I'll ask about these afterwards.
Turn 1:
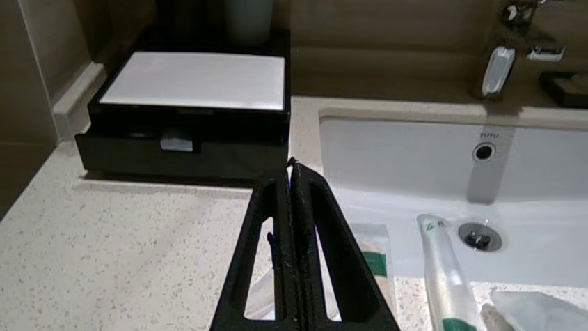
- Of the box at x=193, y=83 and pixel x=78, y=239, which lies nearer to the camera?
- Pixel x=78, y=239
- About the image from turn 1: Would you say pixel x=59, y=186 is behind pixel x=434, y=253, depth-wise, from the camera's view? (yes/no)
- Yes
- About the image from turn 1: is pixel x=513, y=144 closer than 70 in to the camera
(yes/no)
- Yes
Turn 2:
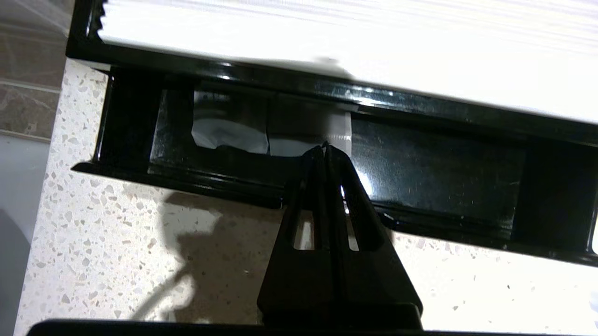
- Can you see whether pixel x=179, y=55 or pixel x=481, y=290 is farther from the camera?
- Pixel x=481, y=290
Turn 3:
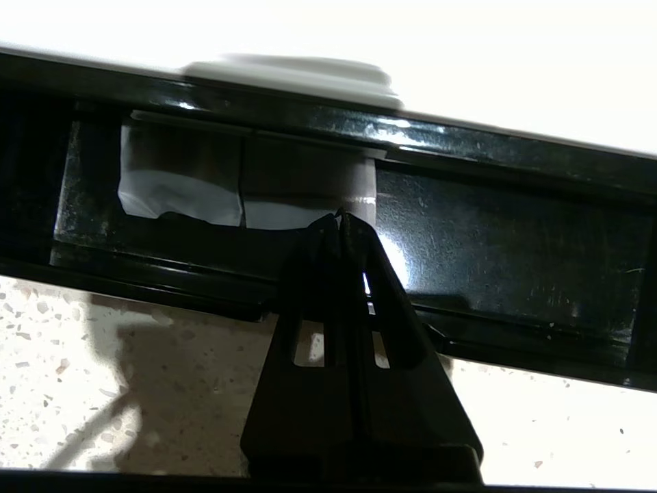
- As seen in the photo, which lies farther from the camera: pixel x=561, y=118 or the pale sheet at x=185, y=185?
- The pale sheet at x=185, y=185
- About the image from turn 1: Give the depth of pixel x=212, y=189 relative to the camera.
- 18.9 in
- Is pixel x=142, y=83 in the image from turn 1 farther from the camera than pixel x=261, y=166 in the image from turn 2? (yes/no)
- Yes
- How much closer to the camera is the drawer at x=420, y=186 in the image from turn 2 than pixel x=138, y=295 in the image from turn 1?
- 7.5 in
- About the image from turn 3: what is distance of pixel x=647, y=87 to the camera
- 3.9 in
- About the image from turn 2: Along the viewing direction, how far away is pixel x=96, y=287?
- 7.0 in
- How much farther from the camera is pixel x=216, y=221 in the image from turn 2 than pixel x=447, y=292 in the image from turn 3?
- 0.9 in
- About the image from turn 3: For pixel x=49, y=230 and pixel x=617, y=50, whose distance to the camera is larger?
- Pixel x=49, y=230
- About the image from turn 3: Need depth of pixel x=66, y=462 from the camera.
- 6.3 in
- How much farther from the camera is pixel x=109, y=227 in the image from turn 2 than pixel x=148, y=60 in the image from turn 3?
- 3.4 in
